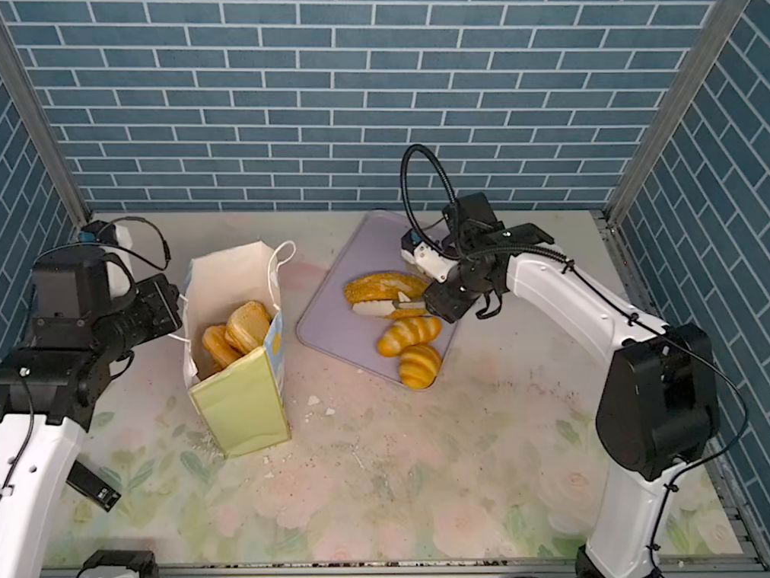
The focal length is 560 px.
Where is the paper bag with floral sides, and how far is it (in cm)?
(232, 311), 85.1 cm
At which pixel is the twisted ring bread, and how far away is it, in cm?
(217, 350), 83.4 cm
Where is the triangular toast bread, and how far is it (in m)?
(246, 330), 0.823 m
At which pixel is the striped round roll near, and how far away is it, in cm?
(419, 364), 95.1 cm
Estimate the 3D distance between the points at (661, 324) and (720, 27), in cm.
69.3
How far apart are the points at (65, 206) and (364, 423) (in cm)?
81.5
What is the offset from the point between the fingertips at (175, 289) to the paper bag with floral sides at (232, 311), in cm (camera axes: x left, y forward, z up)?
-5.6, 11.3, -3.9
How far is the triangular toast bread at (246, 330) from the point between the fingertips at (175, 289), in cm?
13.4
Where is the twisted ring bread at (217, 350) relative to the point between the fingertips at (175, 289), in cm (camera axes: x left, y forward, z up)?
-3.7, 9.6, -9.5
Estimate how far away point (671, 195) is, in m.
1.09
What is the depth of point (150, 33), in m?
0.96
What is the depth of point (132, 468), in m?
0.89
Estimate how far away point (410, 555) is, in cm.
80.2
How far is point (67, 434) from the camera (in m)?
0.46
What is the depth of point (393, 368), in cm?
99.2
